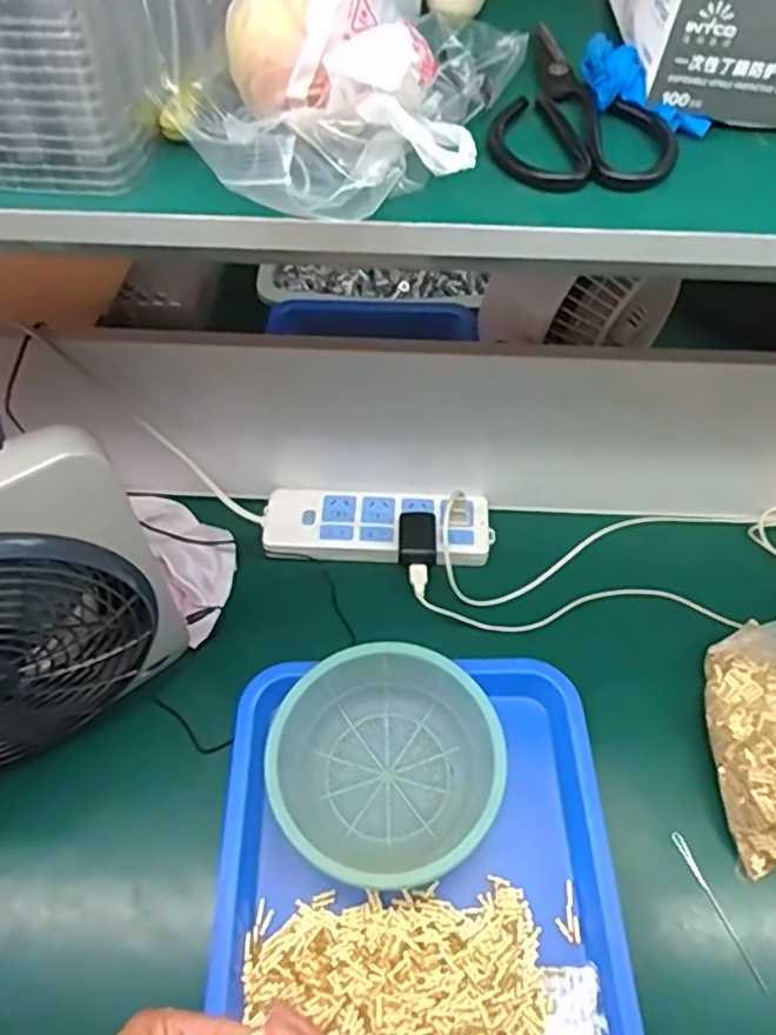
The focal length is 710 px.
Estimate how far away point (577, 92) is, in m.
0.40
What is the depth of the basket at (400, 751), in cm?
59.3
